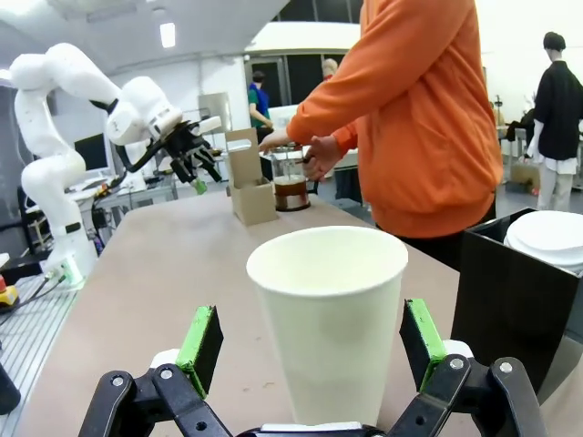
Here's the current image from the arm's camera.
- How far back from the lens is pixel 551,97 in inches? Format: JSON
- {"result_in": 64.6}
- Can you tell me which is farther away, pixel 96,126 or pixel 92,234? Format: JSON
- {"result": "pixel 96,126"}
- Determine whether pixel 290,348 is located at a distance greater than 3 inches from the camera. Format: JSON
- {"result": true}
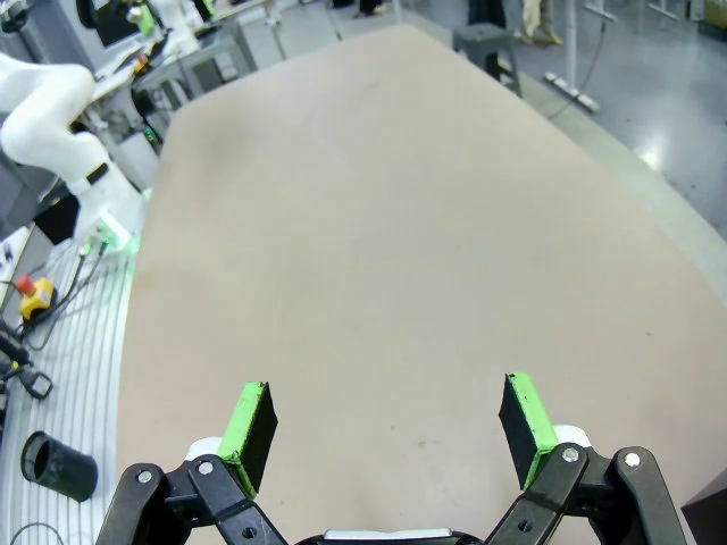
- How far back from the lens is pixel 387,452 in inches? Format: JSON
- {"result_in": 11.5}
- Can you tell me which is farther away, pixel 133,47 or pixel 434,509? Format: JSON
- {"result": "pixel 133,47"}
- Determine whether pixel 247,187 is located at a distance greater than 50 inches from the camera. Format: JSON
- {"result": false}
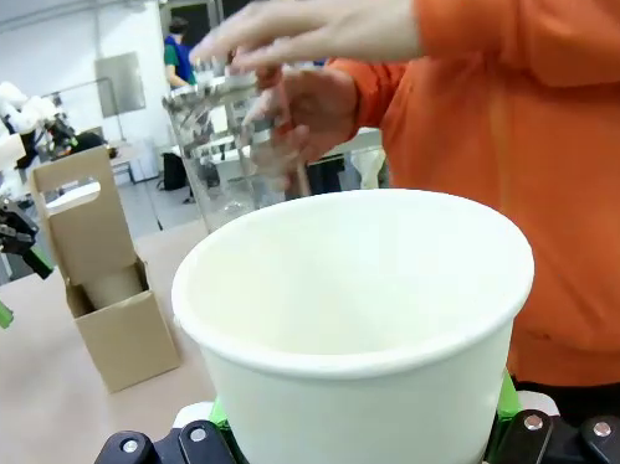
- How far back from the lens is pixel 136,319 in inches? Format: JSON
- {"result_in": 15.9}
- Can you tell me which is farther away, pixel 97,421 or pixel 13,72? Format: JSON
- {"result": "pixel 13,72"}
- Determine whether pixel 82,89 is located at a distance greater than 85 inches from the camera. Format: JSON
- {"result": true}
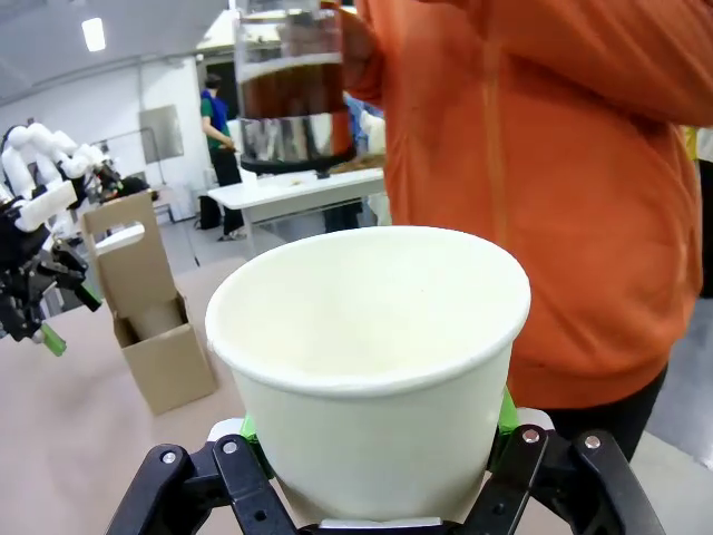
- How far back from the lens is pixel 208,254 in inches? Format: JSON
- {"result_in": 149.0}
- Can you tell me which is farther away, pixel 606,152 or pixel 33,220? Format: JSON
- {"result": "pixel 33,220"}
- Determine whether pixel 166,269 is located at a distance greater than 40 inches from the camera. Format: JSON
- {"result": false}
